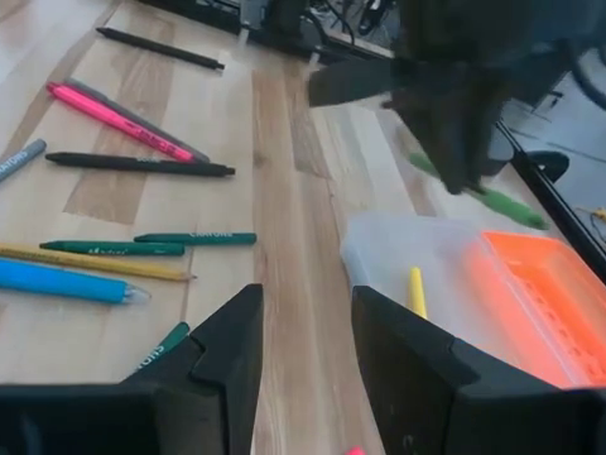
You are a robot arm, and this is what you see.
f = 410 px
Point (x=191, y=62) vs point (x=96, y=110): how much deeper into the scene is the first?
[a] 24.0 centimeters
[b] 42.3 centimeters
[c] 13.6 centimeters
c
quick check: point (x=491, y=212) or point (x=442, y=134) closer to cam?
[a] point (x=491, y=212)
[b] point (x=442, y=134)
b
Say which is nearer to the lens: point (x=145, y=124) or point (x=147, y=48).
[a] point (x=145, y=124)
[b] point (x=147, y=48)
a
So is point (x=467, y=357) further from the camera than 9.9 centimeters, would you say?
[a] No
[b] Yes
a
Measure how far point (x=191, y=62) and point (x=491, y=212) are from each other.
[a] 4.2 centimeters
[b] 39.4 centimeters
[c] 18.7 centimeters
[d] 8.9 centimeters
b
